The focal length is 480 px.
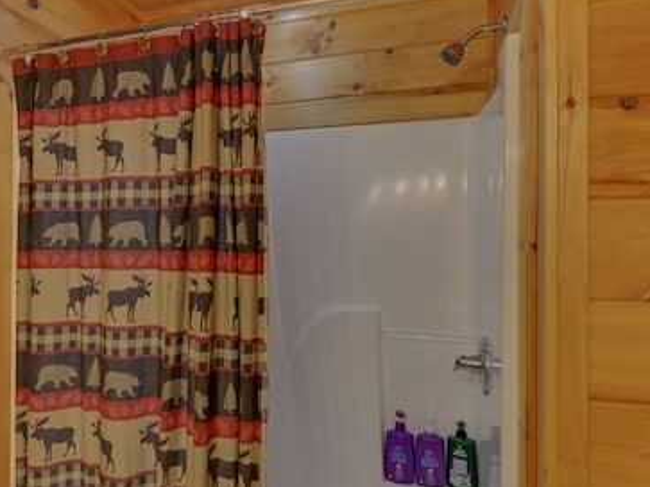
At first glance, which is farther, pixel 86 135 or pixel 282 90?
pixel 282 90

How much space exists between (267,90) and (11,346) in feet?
4.08

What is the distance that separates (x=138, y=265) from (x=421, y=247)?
100cm

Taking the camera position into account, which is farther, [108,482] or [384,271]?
[384,271]

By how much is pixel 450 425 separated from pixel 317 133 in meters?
1.13

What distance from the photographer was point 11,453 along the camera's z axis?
3.86ft

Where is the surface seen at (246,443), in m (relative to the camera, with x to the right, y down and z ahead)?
(-0.18, 0.45, 1.05)

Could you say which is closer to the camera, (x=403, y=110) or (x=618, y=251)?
(x=618, y=251)

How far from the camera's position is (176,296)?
109 cm

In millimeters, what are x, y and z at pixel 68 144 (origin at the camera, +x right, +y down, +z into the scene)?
(-667, -259, 1174)

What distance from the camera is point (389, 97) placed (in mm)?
1762

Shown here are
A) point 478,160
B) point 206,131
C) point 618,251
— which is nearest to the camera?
point 618,251

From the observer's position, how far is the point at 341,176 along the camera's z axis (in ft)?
5.88

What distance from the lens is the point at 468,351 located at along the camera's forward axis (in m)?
1.71

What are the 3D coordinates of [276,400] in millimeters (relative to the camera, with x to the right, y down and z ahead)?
(-187, 583, 1775)

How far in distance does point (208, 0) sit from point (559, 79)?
136cm

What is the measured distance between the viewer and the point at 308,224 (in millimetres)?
1816

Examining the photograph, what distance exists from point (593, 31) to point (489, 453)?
3.99 feet

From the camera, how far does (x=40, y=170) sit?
1.17 m

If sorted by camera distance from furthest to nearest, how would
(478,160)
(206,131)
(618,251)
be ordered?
1. (478,160)
2. (206,131)
3. (618,251)

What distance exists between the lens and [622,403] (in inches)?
33.8

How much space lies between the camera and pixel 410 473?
171 cm

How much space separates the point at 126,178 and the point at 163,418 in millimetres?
589
